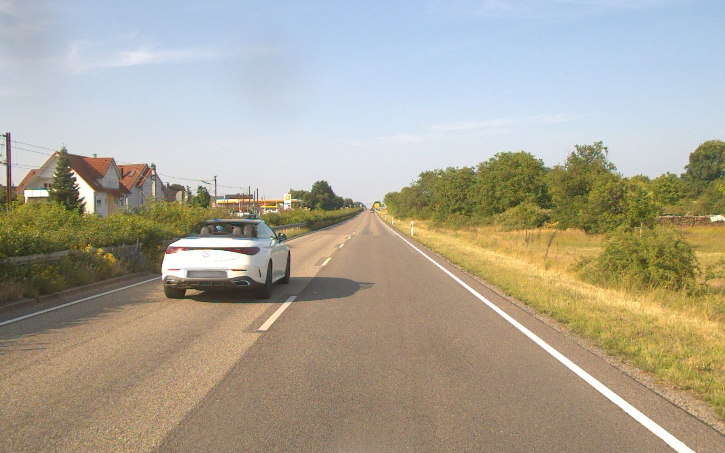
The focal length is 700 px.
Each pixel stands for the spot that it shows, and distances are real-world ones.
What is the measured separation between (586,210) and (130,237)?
40074mm

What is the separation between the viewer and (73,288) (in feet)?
42.6

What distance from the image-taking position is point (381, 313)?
425 inches

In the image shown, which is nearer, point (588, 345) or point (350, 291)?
point (588, 345)

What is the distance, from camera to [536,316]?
10.6 metres

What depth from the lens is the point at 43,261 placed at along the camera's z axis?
516 inches

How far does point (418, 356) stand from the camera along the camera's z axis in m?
7.67

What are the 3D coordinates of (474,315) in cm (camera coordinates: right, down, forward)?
(173, 130, 1077)

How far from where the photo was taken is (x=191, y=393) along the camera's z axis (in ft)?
19.7

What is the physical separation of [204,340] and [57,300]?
4.96 metres

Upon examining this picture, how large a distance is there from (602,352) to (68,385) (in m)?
5.79

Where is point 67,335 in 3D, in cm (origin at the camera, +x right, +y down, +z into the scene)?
(-367, 129, 893)

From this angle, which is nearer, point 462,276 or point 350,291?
point 350,291

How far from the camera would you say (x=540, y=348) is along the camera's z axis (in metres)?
8.23

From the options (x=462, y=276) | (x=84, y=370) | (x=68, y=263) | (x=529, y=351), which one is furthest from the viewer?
(x=462, y=276)

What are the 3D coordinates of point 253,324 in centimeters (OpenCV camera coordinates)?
(-151, 129, 984)

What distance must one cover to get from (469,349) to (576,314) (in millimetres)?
3513

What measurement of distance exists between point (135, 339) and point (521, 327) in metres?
5.04

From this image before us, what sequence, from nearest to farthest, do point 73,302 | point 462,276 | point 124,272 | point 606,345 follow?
point 606,345, point 73,302, point 124,272, point 462,276

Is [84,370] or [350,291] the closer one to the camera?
[84,370]

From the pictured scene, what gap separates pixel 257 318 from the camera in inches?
408

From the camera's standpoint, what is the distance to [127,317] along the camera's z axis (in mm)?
10401

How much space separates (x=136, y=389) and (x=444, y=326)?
4665 millimetres
